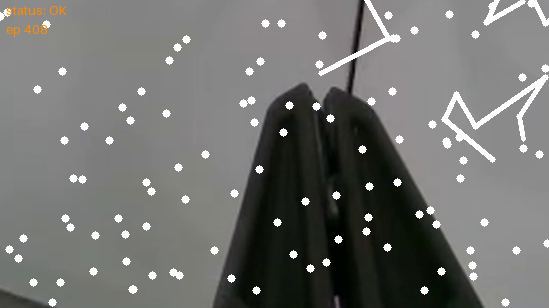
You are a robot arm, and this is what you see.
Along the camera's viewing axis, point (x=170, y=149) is 0.495 m out.
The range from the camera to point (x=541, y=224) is 0.416 m.
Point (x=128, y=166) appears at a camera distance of 0.521 m.
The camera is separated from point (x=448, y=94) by 0.375 m.
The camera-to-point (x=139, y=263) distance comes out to 0.608 m.
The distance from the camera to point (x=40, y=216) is 0.605 m.
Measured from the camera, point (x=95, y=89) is 0.475 m away.
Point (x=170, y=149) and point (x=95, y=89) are 0.068 m apart.
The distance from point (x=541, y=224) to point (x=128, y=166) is 0.296 m.
